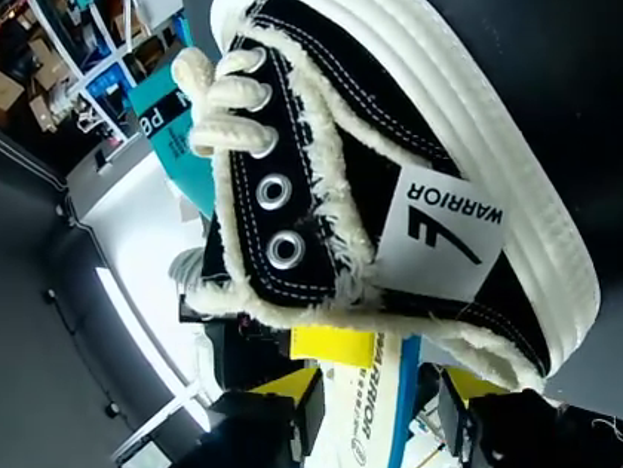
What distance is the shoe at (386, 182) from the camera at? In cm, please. 9.0cm
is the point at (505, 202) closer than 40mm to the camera no
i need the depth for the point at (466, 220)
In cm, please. 8.3cm
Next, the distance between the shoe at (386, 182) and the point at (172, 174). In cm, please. 41.8cm
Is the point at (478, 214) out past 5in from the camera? no
